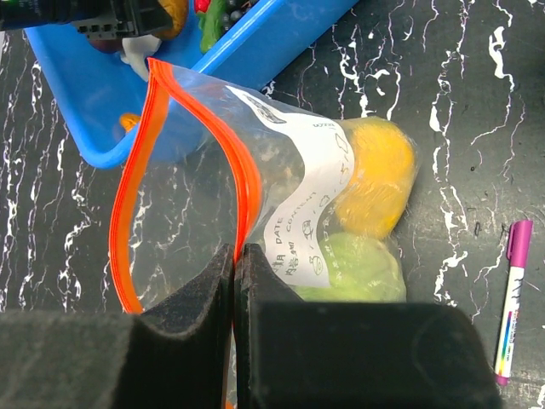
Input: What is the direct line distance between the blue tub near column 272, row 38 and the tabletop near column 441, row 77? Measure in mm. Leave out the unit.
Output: 175
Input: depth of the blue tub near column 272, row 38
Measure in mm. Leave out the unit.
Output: 370
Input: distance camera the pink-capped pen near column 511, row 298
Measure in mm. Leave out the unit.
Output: 321
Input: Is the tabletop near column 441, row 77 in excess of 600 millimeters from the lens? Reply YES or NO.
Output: NO
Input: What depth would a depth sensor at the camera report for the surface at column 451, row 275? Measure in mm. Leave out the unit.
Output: 349
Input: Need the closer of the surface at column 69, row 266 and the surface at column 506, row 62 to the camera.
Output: surface at column 506, row 62
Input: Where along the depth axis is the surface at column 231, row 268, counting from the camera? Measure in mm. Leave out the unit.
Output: 126
